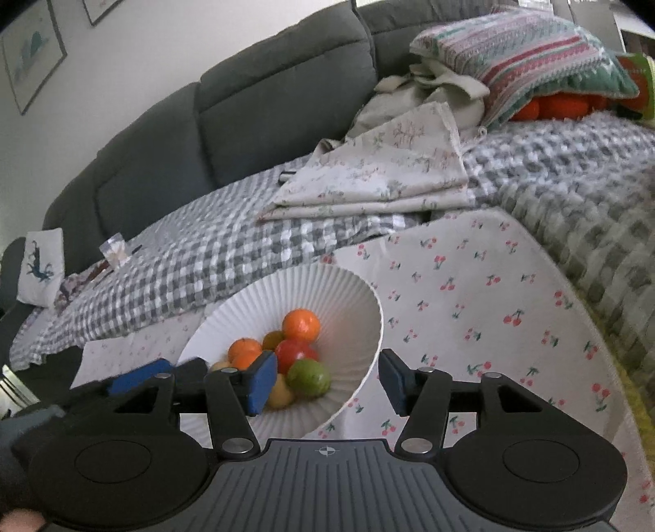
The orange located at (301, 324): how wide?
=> approximately 3.5 cm
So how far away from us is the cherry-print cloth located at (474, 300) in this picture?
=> approximately 24.0 cm
